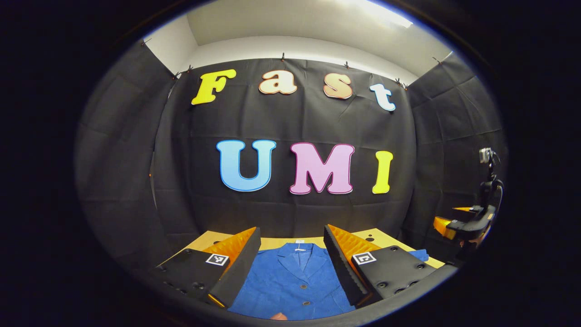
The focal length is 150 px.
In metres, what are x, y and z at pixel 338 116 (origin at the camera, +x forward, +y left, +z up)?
(0.766, -0.280, 0.340)

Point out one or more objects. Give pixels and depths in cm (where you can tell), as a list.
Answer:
- blue jacket [290,286]
- small white neck tag [299,241]
- wooden table [272,244]: 70.8 cm

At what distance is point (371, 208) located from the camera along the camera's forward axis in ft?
2.585

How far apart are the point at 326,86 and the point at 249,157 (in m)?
0.683

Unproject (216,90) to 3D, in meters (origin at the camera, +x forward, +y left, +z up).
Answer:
(0.738, 0.485, 0.577)

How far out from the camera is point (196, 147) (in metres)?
0.754

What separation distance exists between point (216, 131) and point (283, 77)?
0.554 m

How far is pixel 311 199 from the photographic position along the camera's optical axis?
2.576 ft

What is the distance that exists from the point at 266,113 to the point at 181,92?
742 mm

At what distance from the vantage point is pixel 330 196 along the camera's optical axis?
2.575 ft

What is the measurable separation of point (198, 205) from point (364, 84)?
145.1 cm

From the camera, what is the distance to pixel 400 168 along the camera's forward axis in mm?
776

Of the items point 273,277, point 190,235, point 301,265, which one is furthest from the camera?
point 190,235

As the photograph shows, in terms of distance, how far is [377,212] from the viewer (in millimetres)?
789

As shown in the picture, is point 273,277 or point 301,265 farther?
point 301,265

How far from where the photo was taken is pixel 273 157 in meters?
0.774

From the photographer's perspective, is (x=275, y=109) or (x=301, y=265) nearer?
(x=301, y=265)

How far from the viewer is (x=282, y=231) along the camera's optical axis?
794 mm
